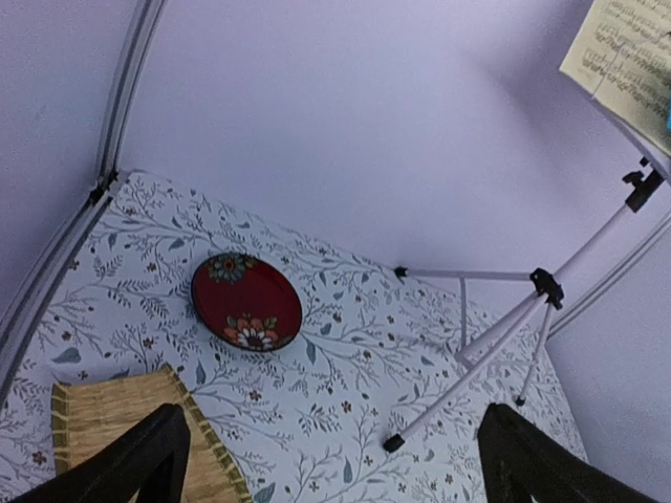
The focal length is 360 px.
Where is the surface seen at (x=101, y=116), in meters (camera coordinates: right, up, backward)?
(-0.343, 0.193, -0.430)

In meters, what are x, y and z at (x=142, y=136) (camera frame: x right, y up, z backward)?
(-0.311, 0.181, -0.509)

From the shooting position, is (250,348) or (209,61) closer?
(250,348)

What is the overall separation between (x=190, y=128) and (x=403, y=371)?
0.514 meters

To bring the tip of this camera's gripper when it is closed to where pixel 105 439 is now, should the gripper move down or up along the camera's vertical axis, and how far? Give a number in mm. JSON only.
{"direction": "down", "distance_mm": 126}

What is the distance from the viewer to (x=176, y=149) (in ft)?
1.751

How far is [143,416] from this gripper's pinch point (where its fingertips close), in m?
0.290

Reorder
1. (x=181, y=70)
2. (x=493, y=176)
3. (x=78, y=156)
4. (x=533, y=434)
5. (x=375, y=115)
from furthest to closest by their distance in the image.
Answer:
(x=493, y=176) → (x=375, y=115) → (x=181, y=70) → (x=78, y=156) → (x=533, y=434)

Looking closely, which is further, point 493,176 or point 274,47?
point 493,176

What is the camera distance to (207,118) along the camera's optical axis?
504 millimetres

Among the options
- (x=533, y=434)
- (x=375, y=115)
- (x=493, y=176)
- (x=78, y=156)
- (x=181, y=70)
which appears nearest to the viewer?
(x=533, y=434)

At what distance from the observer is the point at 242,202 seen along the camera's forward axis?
61.5 centimetres

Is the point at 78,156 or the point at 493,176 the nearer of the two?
the point at 78,156

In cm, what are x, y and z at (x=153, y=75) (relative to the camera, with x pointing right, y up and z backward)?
(-26.7, 25.5, -44.6)

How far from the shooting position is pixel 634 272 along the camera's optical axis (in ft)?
2.453

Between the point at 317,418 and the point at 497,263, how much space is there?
21.63 inches

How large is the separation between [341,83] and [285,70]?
83 millimetres

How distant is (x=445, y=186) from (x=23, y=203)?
0.635m

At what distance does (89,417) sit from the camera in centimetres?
25.2

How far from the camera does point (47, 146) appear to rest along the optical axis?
11.95 inches

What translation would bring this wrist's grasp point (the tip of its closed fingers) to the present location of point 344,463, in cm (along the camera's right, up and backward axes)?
(1.4, -21.1, -28.6)

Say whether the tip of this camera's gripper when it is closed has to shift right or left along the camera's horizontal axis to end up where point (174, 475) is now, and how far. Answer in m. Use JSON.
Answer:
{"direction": "left", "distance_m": 0.045}

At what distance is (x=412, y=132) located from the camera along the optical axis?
0.542 metres

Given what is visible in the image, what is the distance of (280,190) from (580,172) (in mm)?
594

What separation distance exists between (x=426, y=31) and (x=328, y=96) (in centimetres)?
17.5

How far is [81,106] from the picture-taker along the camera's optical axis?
349 millimetres

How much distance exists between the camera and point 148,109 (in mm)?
480
